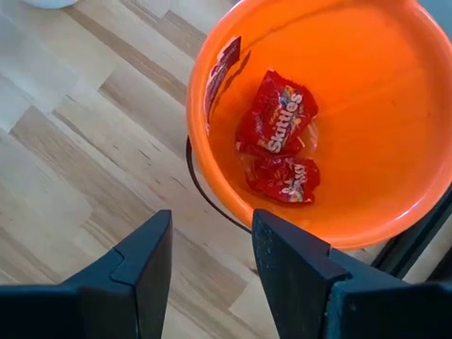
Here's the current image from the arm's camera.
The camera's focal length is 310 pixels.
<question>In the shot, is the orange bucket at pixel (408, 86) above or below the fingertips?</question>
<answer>above</answer>
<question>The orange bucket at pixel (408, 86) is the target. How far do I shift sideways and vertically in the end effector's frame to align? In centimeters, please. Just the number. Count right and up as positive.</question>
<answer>+14.0, +3.7</answer>
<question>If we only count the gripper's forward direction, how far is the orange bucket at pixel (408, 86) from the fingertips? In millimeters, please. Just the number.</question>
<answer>118</answer>
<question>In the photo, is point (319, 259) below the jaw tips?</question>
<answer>yes</answer>
